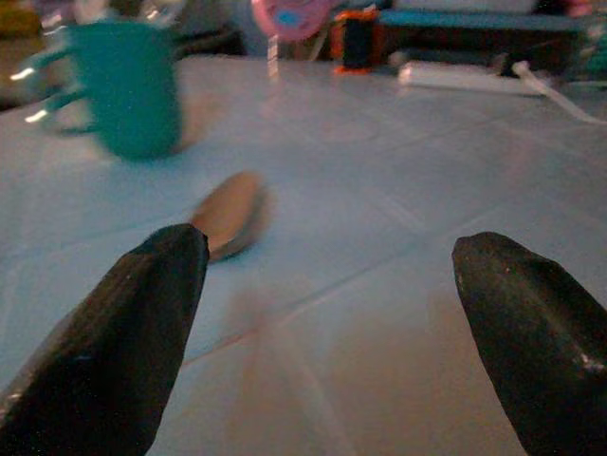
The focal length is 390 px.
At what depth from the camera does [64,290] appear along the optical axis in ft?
0.576

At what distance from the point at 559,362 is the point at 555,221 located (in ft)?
0.686

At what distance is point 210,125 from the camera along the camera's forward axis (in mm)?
374

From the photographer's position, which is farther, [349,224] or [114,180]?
[114,180]

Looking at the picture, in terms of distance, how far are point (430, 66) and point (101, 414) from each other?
581 mm

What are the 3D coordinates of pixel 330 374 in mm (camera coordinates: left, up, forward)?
(-11, -57, 140)

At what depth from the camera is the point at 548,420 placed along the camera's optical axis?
2.53 inches

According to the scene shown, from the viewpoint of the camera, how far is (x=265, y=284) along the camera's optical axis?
181mm

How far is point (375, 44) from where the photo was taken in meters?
0.585

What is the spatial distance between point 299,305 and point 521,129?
335 millimetres

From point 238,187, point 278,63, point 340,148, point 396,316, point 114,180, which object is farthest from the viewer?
point 278,63

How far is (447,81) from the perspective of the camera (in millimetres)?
523

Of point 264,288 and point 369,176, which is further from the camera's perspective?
point 369,176

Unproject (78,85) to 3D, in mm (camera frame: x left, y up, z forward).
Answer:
(147, 88, 253)

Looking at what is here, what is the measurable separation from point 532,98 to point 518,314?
52.1 centimetres

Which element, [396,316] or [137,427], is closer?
[137,427]

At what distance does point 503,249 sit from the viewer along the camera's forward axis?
8.2cm

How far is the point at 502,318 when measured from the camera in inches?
3.03

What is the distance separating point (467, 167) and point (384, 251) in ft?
0.465

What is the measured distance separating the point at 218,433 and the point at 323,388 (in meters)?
0.038

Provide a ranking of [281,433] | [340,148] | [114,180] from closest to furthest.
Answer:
[281,433]
[114,180]
[340,148]

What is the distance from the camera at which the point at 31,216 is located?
230 millimetres

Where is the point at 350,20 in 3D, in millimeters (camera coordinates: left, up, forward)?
(-74, 297, 570)
